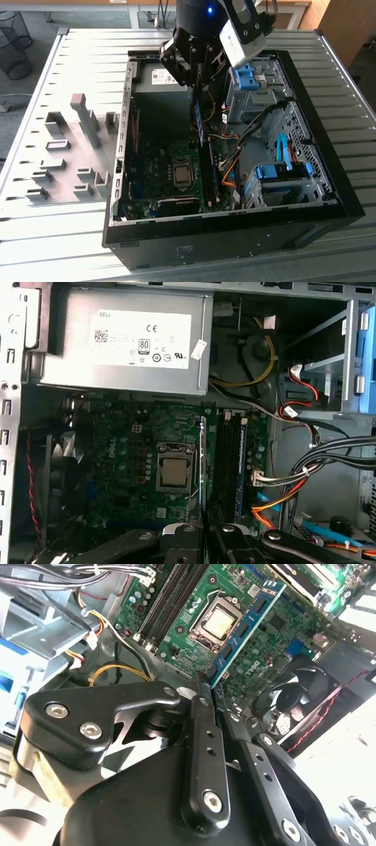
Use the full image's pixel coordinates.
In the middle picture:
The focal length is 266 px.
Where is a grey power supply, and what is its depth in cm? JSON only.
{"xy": [121, 336], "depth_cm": 20.6}
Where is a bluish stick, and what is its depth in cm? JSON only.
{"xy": [244, 457], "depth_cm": 33.2}
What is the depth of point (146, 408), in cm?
34.8
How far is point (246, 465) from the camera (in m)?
0.340
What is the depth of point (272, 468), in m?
0.357
